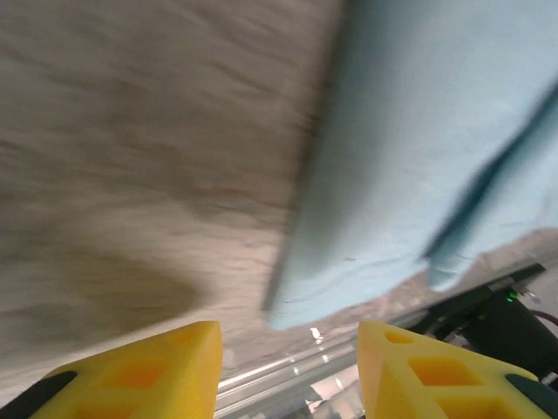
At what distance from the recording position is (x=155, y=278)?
79 mm

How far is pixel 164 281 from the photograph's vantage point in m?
0.08

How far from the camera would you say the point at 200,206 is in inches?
2.74

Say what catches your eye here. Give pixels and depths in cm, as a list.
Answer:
- t-shirt (418, 148): 8.4 cm

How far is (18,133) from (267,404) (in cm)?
24.2

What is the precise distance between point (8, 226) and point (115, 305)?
0.03 m

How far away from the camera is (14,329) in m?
0.07

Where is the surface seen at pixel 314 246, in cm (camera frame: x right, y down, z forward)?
(0.9, 1.0, 9.7)

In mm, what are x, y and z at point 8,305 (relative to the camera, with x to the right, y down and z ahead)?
(-52, 18, 64)

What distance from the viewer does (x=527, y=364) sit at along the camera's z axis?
28.2 centimetres

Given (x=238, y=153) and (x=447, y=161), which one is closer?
(x=238, y=153)

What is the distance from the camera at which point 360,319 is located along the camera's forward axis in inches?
7.49

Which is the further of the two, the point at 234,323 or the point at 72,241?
the point at 234,323

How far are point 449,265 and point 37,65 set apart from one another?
14.7 cm

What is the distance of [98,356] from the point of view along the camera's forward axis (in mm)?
69

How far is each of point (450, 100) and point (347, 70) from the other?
3.0 cm

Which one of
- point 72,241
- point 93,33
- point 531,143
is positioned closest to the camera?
point 93,33

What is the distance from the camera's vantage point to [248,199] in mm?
75
